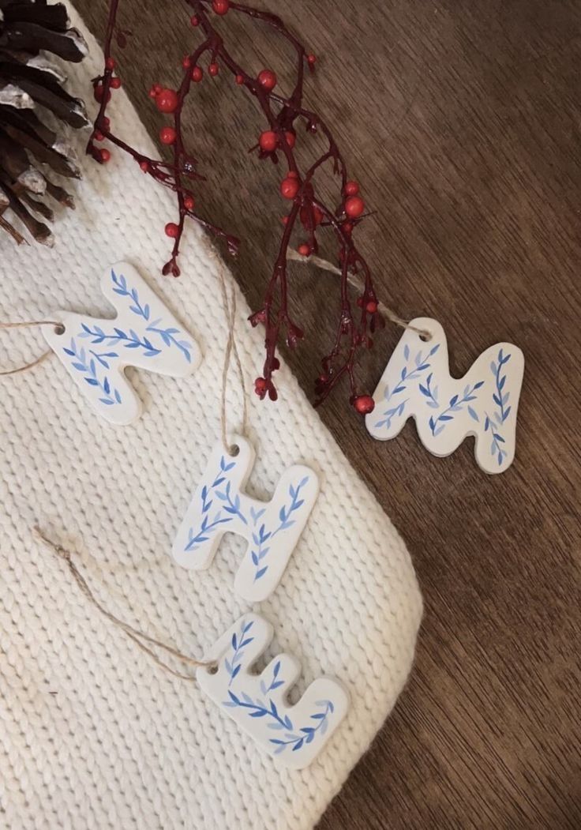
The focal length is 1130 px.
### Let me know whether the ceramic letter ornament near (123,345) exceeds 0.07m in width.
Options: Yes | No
No

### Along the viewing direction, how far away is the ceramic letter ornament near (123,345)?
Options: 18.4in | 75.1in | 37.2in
18.4in

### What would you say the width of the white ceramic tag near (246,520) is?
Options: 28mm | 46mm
46mm

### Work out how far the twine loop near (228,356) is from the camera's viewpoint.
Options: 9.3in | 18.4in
18.4in

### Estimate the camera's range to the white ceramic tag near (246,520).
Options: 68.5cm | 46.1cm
46.1cm

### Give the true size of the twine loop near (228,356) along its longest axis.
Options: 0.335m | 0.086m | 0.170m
0.086m

